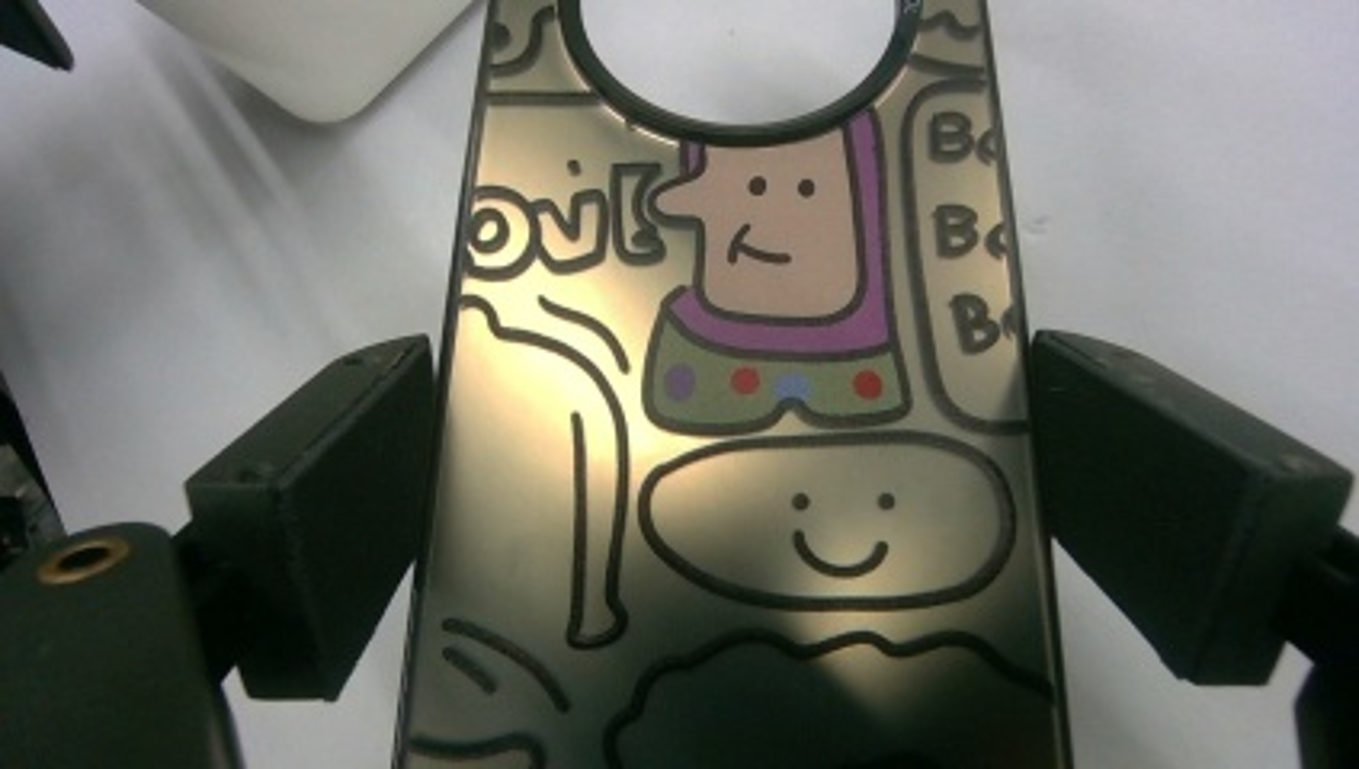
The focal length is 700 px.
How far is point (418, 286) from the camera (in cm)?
19.7
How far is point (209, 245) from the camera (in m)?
0.227
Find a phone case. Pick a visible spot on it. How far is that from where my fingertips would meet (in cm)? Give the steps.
Where the fingertips would meet: pixel (733, 424), depth ≈ 11.2 cm
Phone case: pixel (732, 578), depth ≈ 7.5 cm
Ahead = object depth - fingertip depth = 7.5 - 11.2 = -3.7 cm
Right of the fingertips ≈ -0.3 cm
Down from the fingertips ≈ 1.4 cm
Distance = sqrt(ahead^2 + right^2 + down^2) = sqrt((-3.7)^2 + (-0.3)^2 + 1.4^2) = 4.0 cm
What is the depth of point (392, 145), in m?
0.216
